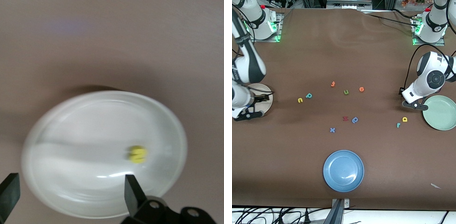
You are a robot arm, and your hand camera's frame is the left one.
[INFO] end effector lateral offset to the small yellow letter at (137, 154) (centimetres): 8.1 right
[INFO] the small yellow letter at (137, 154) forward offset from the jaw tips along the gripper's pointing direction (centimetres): 7.4
